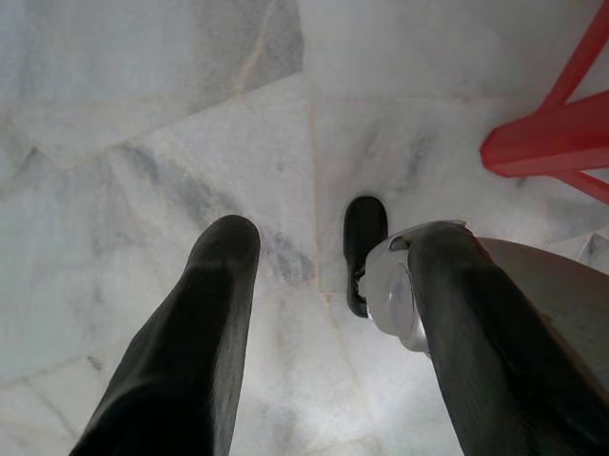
Estimate, in the real 3D scene, the distance from the point at column 117, row 171 to the point at column 29, row 118. -> approx. 7.0 inches
Could you estimate how far the point at column 460, row 84 is from the camera? -> approx. 24.1 inches
For this image, determine the depth of the point at column 29, row 118. -> approx. 25.9 inches
